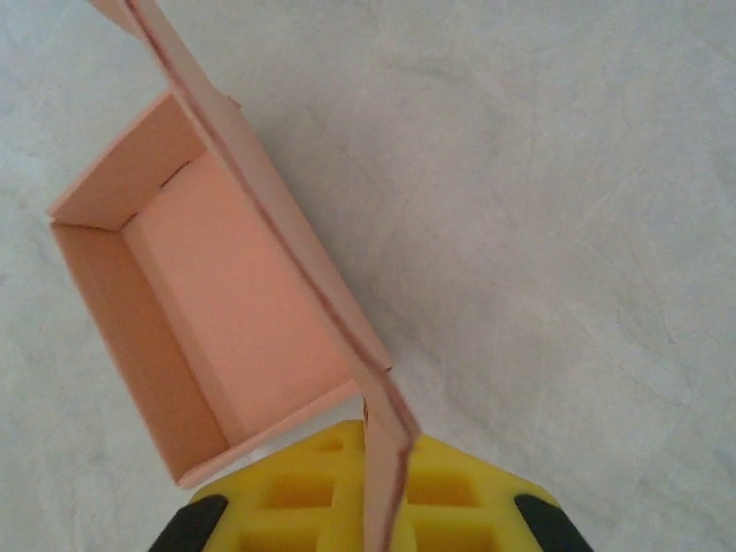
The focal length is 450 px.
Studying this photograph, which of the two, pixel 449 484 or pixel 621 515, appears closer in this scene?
pixel 449 484

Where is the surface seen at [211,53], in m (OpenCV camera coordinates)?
(-0.085, -0.126, 0.252)

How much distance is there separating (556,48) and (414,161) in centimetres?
8.3

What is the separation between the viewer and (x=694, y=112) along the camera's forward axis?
0.646ft

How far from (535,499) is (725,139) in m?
0.208

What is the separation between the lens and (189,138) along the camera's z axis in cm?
22.6

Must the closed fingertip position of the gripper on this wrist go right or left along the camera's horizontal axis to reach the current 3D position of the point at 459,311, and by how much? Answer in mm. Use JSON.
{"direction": "right", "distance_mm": 44}

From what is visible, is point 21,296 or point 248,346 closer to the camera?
point 248,346

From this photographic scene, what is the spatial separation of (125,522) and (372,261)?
0.200m

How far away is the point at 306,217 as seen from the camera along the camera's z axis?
0.768ft

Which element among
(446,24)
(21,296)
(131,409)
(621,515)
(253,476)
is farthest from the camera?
(21,296)

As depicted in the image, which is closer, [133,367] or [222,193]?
[133,367]

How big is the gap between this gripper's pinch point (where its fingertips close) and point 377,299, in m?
0.133

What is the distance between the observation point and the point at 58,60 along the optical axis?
275 mm

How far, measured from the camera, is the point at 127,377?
0.687 ft

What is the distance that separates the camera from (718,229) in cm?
19.2

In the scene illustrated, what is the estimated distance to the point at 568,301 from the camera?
20.4 cm

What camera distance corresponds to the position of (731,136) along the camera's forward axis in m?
0.193

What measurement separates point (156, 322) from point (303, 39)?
17.0 cm

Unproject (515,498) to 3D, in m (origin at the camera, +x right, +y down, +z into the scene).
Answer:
(0.021, 0.031, 0.062)

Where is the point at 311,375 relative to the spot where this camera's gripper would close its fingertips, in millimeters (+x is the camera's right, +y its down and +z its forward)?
(-27, 13, 130)

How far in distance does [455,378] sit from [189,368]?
0.138 m

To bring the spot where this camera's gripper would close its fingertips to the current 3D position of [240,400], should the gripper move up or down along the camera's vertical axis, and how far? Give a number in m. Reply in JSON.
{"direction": "down", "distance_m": 0.028}

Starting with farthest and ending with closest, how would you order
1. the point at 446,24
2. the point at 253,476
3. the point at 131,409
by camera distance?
the point at 131,409 → the point at 446,24 → the point at 253,476

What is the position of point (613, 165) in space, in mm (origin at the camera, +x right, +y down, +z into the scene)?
(114, -51, 203)

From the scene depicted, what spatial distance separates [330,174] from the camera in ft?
0.762

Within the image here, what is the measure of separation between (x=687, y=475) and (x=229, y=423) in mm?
211
